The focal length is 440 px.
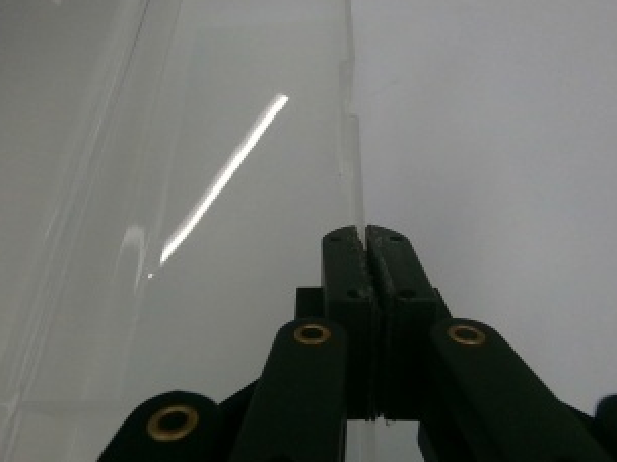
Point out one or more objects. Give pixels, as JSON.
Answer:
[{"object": "thin clear wall", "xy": [358, 163]}]

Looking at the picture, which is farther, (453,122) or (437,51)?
(437,51)

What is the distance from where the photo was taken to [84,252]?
0.719ft

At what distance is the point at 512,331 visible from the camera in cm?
15.2

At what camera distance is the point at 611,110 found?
0.610 feet

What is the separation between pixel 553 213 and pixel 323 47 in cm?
15.4

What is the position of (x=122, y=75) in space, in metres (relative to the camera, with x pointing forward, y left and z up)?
(0.279, 0.117, 0.098)

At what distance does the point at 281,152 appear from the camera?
218 mm

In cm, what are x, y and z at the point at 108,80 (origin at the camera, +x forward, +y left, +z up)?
(28.0, 12.6, 9.6)

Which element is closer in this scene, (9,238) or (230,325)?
(230,325)

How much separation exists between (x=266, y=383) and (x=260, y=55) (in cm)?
23.1

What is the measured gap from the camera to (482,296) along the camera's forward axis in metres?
0.161

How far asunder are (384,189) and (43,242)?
6.96 inches

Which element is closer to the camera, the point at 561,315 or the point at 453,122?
the point at 561,315

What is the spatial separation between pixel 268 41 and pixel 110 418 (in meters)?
0.213

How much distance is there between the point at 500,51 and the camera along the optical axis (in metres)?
0.218

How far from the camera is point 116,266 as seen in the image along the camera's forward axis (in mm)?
209

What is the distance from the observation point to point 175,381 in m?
0.173
